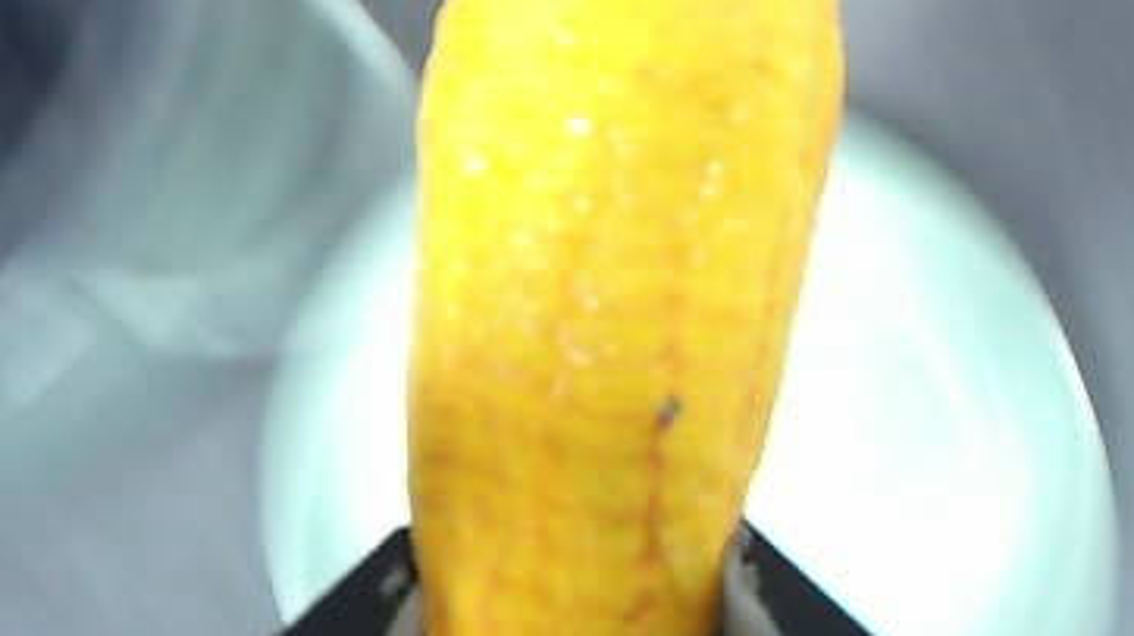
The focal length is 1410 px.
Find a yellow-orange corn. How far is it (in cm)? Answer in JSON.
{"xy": [634, 67], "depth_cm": 10.9}
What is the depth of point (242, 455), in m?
0.364
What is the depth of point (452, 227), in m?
0.113
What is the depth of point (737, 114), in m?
0.110
